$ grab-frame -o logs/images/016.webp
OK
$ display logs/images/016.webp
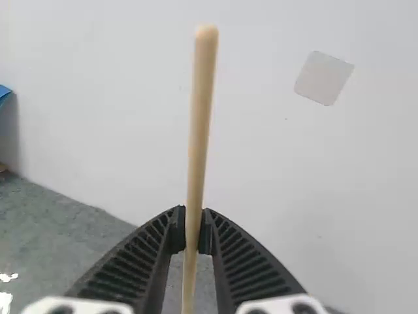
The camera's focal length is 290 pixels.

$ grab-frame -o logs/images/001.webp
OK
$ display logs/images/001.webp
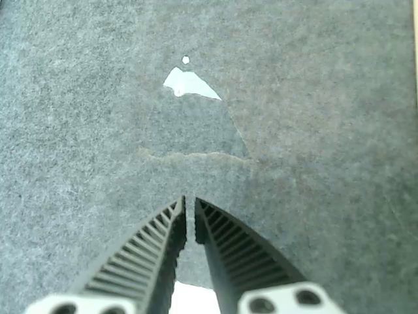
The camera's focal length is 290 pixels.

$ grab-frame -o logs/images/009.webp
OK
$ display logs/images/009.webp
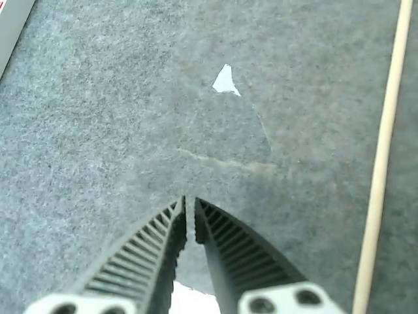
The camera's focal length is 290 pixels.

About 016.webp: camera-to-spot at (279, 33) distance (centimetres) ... 40.2
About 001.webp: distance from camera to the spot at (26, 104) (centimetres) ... 22.8
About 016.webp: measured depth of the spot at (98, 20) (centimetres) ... 46.1
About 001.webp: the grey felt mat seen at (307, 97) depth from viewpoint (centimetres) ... 16.9
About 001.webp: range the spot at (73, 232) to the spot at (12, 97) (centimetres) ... 12.6
